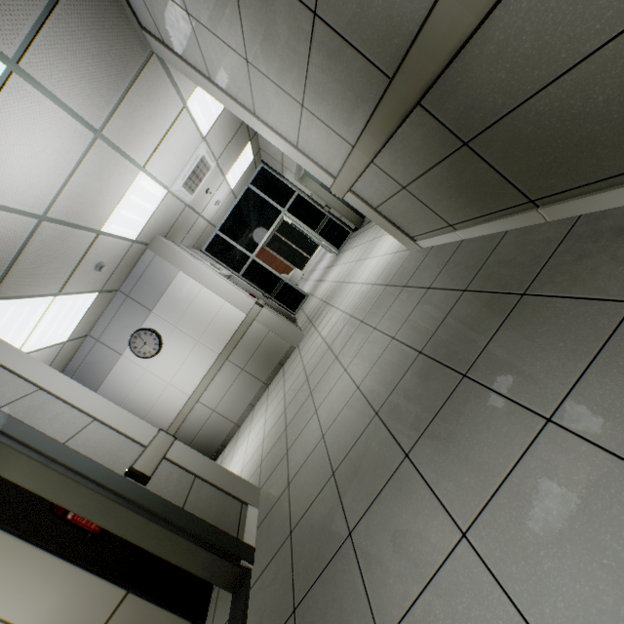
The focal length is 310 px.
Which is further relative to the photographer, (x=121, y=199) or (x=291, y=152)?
(x=121, y=199)

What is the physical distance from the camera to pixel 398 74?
1444 mm

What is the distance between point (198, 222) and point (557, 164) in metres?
7.08

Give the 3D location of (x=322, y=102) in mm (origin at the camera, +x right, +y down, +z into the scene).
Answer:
(69, -1419, 2117)

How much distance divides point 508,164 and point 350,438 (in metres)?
1.89

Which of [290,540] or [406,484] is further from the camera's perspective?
[290,540]

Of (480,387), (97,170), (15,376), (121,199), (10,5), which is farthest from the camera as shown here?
(121,199)

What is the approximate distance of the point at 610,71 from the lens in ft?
3.25

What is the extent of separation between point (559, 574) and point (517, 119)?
1616mm

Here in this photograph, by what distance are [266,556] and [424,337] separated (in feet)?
6.23

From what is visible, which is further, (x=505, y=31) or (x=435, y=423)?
(x=435, y=423)

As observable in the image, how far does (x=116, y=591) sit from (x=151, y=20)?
4.44m

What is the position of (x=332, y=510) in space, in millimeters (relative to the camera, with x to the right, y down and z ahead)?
(125, 1180, 1855)

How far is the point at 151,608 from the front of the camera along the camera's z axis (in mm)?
2281

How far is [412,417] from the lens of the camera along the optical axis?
173 centimetres

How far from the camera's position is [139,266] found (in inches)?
224

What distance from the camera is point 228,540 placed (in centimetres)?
235

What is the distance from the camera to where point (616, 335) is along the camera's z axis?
1059 mm

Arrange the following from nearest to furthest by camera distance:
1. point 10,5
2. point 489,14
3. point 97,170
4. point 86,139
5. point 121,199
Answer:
point 489,14 → point 10,5 → point 86,139 → point 97,170 → point 121,199

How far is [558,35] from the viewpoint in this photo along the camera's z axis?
0.99 m

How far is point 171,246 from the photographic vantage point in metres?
5.69

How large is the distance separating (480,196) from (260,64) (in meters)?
1.74

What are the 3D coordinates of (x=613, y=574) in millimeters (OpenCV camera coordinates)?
(715, 622, 739)
